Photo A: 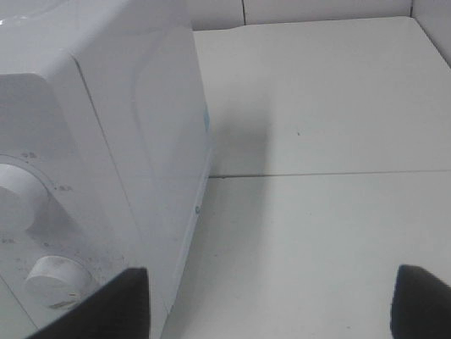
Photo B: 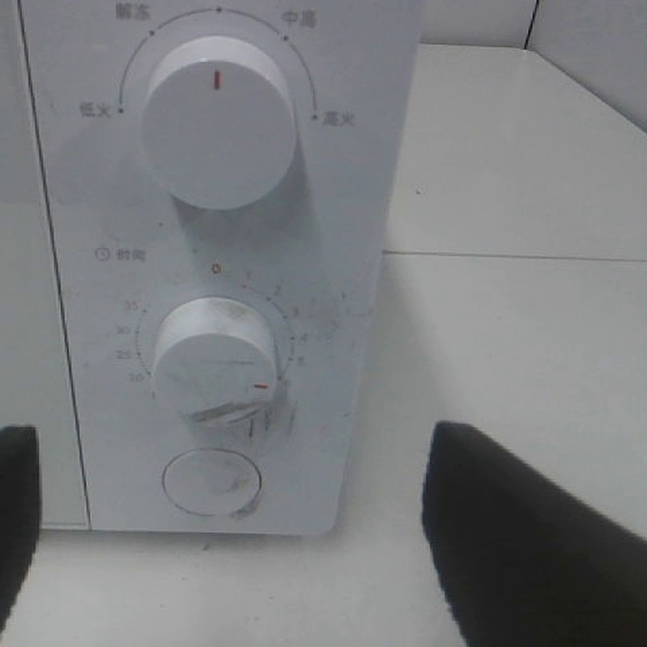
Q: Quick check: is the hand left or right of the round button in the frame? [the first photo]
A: right
